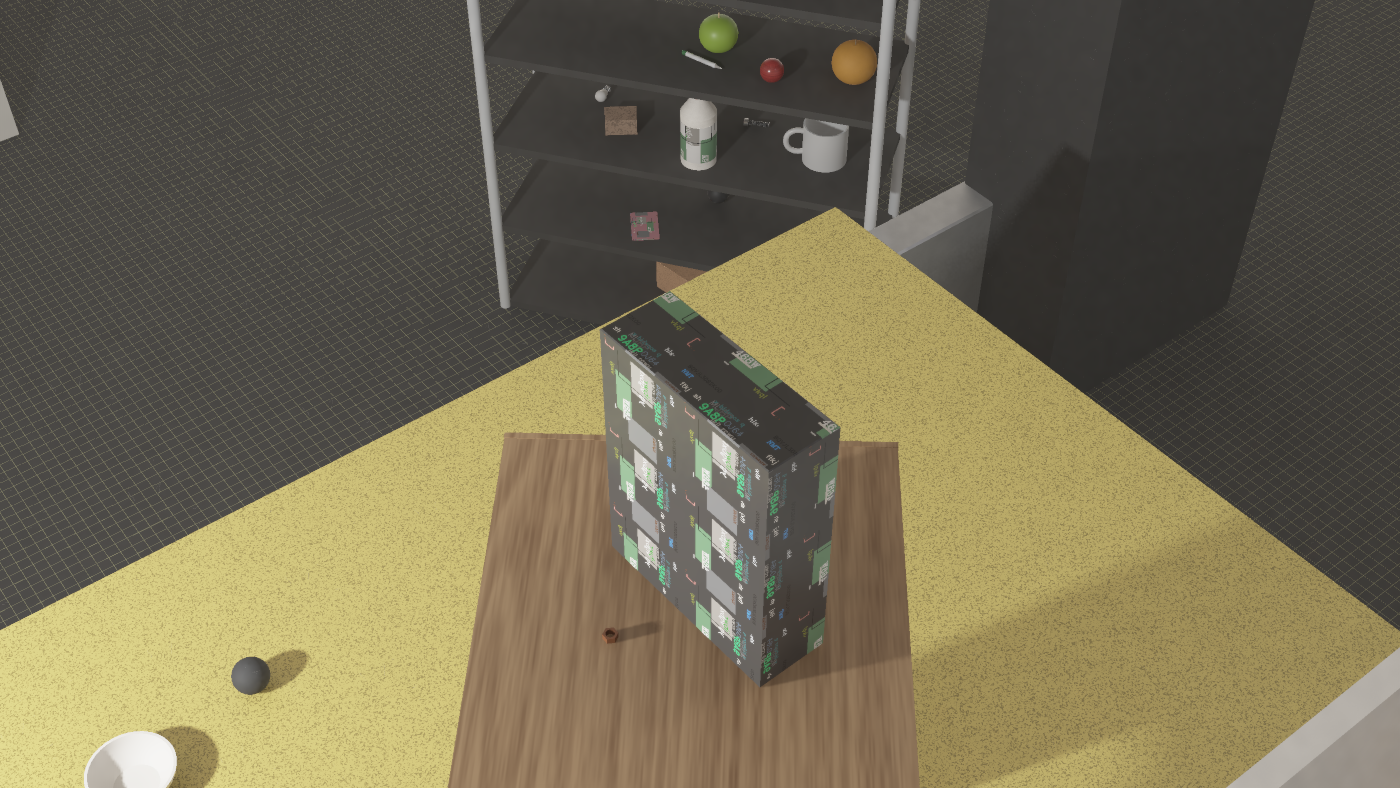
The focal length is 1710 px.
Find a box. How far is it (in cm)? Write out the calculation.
Location: (719, 484)
Edges: (602, 368), (827, 583)
Size in the image = sqrt((827 - 602)^2 + (583 - 368)^2) = 311 px
Actual size: about 20.3 cm
Depth = focal length * actual size / size in the image = 1710 * 20.3 / 311 = 111.6 cm
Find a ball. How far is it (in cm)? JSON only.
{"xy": [250, 675], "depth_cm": 177.2}
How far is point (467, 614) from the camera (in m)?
1.873
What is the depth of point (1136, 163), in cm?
293.1
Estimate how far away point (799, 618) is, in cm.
112.1
